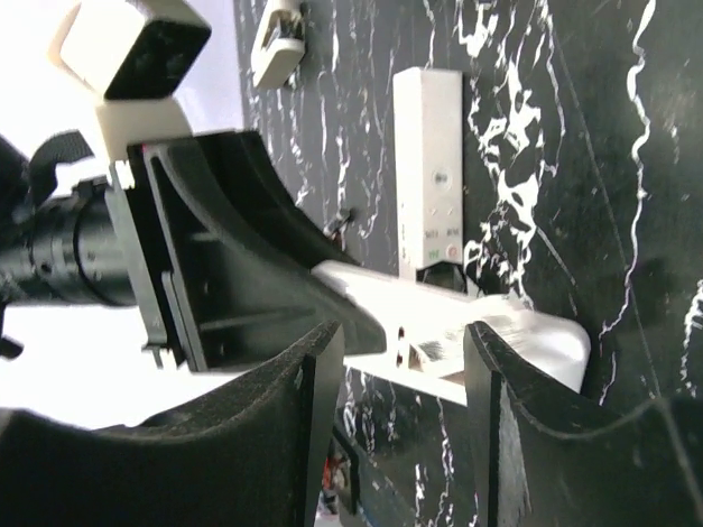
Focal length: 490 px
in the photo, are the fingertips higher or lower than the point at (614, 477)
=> Higher
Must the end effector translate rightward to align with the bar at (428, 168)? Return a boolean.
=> True
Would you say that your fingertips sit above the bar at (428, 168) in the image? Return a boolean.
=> False
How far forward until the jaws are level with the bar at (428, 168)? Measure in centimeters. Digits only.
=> 11.7
